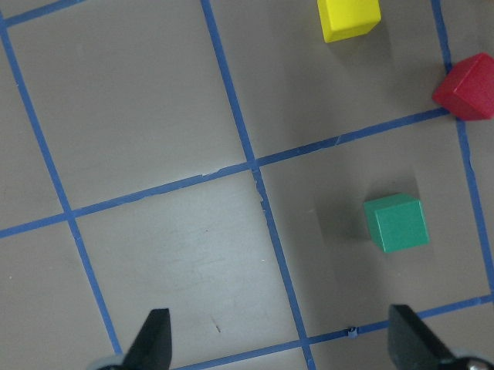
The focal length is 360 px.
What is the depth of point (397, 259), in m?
0.433
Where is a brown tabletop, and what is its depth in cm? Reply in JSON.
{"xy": [146, 115], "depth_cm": 42.3}
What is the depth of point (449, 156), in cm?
41.3
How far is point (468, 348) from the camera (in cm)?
44.6
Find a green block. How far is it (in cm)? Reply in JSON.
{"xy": [397, 223], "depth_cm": 37.9}
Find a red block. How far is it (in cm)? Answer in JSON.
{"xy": [465, 88], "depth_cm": 35.6}
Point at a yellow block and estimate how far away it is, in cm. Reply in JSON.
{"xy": [350, 18], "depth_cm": 35.0}
